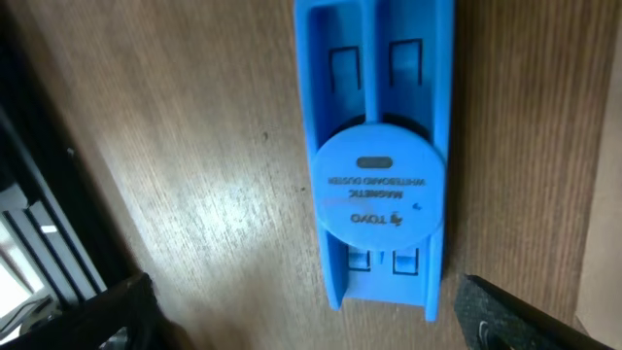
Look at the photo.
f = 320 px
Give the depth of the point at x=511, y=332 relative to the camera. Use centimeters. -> I'd say 7 centimeters.
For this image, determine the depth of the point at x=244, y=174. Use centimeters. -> Roughly 17 centimeters from the viewpoint.
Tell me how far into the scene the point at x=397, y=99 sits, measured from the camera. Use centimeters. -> Looks like 12 centimeters.
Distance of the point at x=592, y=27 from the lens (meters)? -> 0.11 meters from the camera.
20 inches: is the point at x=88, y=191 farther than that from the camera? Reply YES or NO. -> NO.
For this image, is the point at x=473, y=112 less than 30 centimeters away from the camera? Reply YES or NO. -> YES.
